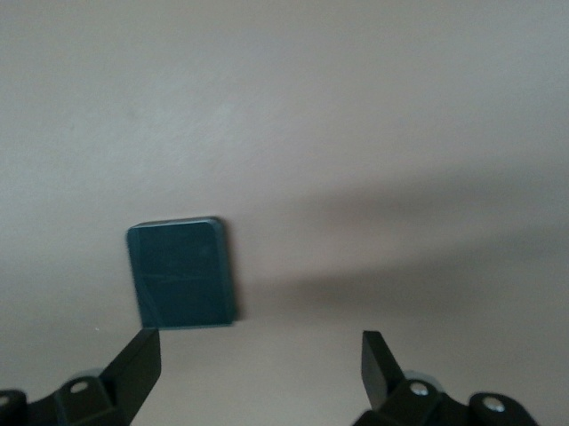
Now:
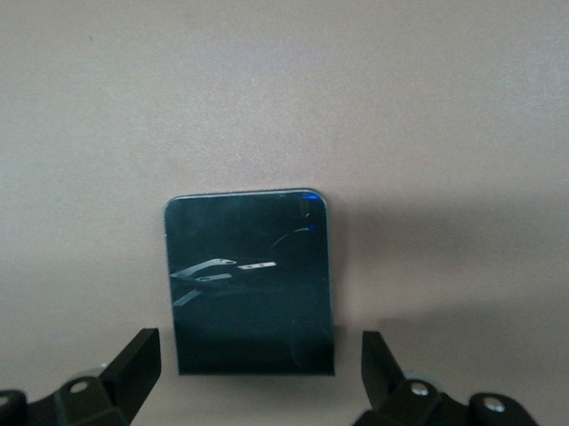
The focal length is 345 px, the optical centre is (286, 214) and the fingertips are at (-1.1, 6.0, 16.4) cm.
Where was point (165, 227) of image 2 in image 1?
[127, 247]
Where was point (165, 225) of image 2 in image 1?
[127, 246]
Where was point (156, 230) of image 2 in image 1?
[121, 247]
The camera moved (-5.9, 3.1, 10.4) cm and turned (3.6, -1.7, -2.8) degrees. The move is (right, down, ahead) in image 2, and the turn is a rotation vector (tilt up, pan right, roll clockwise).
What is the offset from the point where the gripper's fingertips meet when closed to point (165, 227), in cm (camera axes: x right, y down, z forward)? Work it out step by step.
In image 1: (127, 247)
Lens distortion: small
Corrected for the turn = (127, 247) rotated by (-3.6, 1.7, 2.8) degrees = (136, 261)
Parallax in y = 261 - 227 = 34 px
Pixels from centre = 261 - 214 = 47 px
Depth = (focal length × move down - pixels from centre × move ahead) / parallax = (345 × 3.1 - 47 × 10.4) / 34 = (1069.5 - 488.8) / 34 = 580.7 / 34 = 17.1 cm
Right of the camera = (x - centre x) × depth / focal length = (165 - 286) × 17.1 / 345 = -6.0 cm
Down from the camera = (y - centre y) × depth / focal length = (227 - 214) × 17.1 / 345 = 0.6 cm
Offset = (right, down, depth) - fingertips = (-6.0, 0.6, 17.1) - (-1.1, 6.0, 16.4) = (-4.9, -5.4, 0.7) cm
Would closing now pinch that exact spot? no
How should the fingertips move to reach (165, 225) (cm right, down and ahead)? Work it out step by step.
In image 1: (127, 246)
Lens distortion: small
Corrected for the turn = (127, 246) rotated by (-3.6, 1.7, 2.8) degrees = (136, 260)
Parallax in y = 260 - 225 = 35 px
Pixels from centre = 260 - 214 = 46 px
Depth = (focal length × move down - pixels from centre × move ahead) / parallax = (345 × 3.1 - 46 × 10.4) / 35 = (1069.5 - 478.4) / 35 = 591.1 / 35 = 16.9 cm
Right of the camera = (x - centre x) × depth / focal length = (165 - 286) × 16.9 / 345 = -5.9 cm
Down from the camera = (y - centre y) × depth / focal length = (225 - 214) × 16.9 / 345 = 0.5 cm
Offset = (right, down, depth) - fingertips = (-5.9, 0.5, 16.9) - (-1.1, 6.0, 16.4) = (-4.8, -5.5, 0.5) cm
Would closing now pinch that exact spot? no
